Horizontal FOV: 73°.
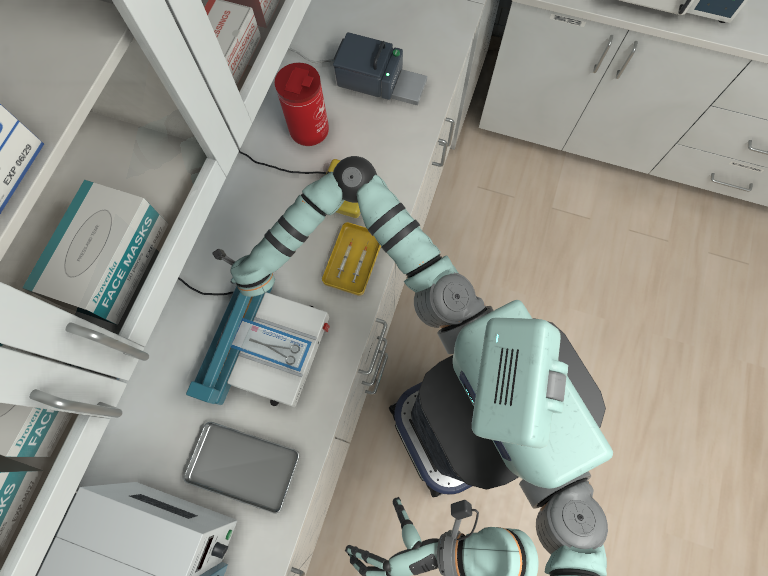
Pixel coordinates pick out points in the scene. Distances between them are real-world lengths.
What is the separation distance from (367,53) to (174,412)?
1.14 m

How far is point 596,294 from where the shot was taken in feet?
7.57

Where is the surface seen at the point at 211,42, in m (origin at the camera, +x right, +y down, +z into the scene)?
(-0.241, -0.343, 0.729)

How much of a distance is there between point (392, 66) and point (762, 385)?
6.512ft

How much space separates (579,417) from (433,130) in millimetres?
980

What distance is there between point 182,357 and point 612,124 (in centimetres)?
188.1

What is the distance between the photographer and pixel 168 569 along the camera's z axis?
38.94 inches

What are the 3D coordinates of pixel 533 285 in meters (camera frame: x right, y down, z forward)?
(0.665, -0.011, 2.322)

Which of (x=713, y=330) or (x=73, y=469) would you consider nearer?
(x=73, y=469)

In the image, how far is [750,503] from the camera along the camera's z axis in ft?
6.68

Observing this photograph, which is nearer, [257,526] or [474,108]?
[257,526]

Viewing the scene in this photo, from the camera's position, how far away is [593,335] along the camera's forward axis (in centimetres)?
224.9

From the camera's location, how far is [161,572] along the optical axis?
98.8 cm

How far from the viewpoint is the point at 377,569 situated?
764 millimetres

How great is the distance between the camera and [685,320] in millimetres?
2265

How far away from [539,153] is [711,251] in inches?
35.15

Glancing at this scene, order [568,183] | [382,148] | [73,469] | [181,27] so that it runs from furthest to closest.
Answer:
[568,183]
[382,148]
[73,469]
[181,27]

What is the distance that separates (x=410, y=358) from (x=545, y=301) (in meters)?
0.65

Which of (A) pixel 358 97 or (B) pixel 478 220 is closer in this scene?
(A) pixel 358 97

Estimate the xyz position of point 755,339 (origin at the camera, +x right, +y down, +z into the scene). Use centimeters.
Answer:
(159.2, 22.1, 223.5)

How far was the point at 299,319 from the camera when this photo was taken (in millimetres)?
1337

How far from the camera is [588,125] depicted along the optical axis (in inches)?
87.02

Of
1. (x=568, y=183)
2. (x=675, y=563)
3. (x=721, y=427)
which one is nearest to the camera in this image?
(x=675, y=563)
